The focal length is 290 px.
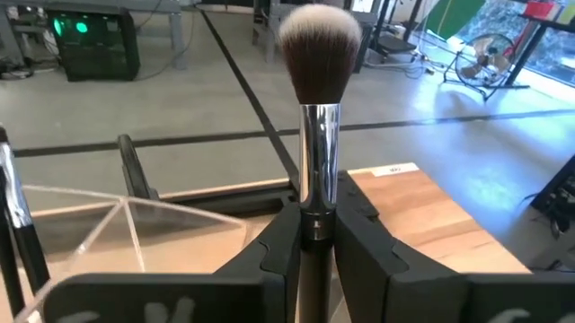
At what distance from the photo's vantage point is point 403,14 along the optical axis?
3.75 metres

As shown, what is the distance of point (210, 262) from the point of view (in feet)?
0.69

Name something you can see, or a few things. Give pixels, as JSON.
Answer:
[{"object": "clear container", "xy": [135, 235]}]

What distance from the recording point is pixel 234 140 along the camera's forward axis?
1830mm

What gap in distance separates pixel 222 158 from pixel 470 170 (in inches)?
64.49

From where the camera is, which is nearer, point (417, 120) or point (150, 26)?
point (417, 120)

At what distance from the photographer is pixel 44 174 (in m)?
1.38

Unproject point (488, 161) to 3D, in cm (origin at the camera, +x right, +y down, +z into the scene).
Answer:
(145.1, -1.3, 209.6)

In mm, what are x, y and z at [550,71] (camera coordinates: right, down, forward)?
(2981, -1043, 3287)

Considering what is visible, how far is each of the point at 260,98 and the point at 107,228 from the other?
2224mm

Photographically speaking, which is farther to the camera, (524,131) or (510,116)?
(510,116)

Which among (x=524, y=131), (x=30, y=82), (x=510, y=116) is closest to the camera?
(x=30, y=82)

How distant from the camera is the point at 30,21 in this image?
223.5 cm

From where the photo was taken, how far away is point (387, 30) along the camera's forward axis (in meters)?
3.84

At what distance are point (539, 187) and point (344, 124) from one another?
136.0cm

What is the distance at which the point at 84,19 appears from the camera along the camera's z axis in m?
1.99

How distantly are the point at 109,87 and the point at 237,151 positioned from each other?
47.44 inches

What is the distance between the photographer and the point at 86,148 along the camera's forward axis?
158.1 cm
